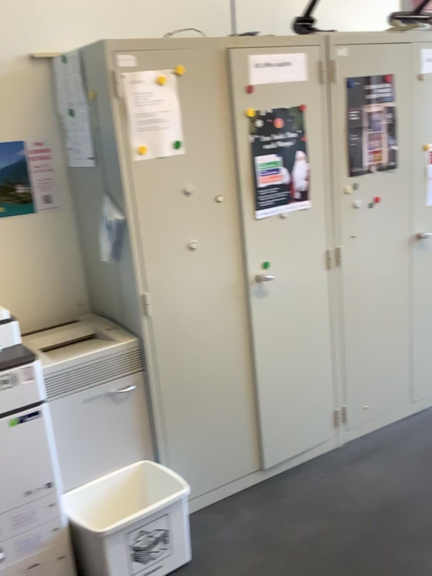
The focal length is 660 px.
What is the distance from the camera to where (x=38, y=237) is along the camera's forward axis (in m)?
2.77

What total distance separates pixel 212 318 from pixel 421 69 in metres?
1.57

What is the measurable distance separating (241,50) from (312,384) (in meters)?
1.49

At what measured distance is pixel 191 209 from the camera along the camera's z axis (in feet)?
8.43

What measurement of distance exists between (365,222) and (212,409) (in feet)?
3.72

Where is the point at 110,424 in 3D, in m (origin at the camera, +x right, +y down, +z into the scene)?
(-0.41, 0.53, 2.54)

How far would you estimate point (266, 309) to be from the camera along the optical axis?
2.84 metres

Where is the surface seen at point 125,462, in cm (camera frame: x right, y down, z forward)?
(-36, 69, 261)

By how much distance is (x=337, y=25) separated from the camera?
11.4 ft

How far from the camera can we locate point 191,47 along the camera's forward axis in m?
2.47

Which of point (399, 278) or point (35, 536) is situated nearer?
point (35, 536)

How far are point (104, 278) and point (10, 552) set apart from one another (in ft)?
3.65

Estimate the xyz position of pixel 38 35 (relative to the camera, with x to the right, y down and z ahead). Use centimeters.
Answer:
(-70, -100, 265)

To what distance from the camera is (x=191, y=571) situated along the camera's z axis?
2423 mm

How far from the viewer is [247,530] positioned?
104 inches

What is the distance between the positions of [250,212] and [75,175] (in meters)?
0.75

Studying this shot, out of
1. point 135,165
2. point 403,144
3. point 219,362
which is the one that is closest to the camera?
point 135,165

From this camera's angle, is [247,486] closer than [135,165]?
No

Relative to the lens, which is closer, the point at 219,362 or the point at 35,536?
the point at 35,536

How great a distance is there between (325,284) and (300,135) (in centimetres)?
68

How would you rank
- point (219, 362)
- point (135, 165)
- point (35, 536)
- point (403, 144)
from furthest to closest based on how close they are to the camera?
point (403, 144) → point (219, 362) → point (135, 165) → point (35, 536)

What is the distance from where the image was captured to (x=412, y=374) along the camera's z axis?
347 cm

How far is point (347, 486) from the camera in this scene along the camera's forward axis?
2893 mm
